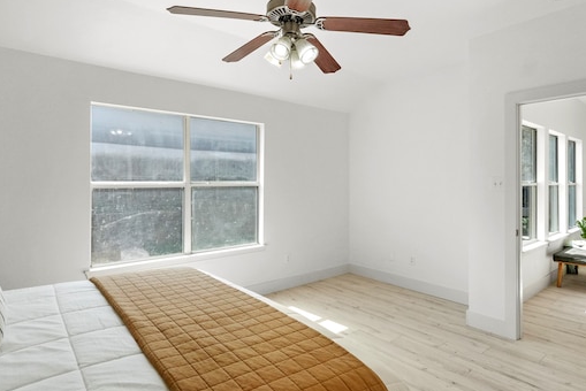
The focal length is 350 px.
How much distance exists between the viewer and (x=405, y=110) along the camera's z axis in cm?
442

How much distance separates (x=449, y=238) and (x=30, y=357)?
3.89 m

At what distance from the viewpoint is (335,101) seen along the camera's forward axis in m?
4.81

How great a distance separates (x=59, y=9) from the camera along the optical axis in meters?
2.61

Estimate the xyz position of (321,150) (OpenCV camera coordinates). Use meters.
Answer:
(0.42, -0.65, 4.91)

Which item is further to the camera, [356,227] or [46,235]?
[356,227]

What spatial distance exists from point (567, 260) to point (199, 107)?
4811 mm

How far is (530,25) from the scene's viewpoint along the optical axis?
2799mm

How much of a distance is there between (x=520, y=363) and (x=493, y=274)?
0.77 metres

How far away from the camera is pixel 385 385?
1.28 metres

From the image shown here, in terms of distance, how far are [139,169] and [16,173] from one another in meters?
0.98

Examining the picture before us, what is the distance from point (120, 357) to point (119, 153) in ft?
8.36

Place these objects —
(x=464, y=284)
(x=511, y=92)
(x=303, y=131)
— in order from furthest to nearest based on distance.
1. (x=303, y=131)
2. (x=464, y=284)
3. (x=511, y=92)

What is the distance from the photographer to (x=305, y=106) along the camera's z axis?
471 centimetres

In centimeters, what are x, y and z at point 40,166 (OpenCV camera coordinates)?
(-210, -25, 299)

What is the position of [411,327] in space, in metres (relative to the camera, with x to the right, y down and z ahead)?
(1.13, 1.24, 3.29)

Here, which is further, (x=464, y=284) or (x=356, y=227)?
(x=356, y=227)

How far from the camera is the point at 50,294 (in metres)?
2.11

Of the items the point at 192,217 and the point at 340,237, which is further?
the point at 340,237

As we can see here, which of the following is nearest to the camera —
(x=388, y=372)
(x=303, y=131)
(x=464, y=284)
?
(x=388, y=372)

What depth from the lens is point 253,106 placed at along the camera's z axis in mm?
4219

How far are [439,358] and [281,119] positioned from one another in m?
3.14

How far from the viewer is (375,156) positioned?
15.9ft
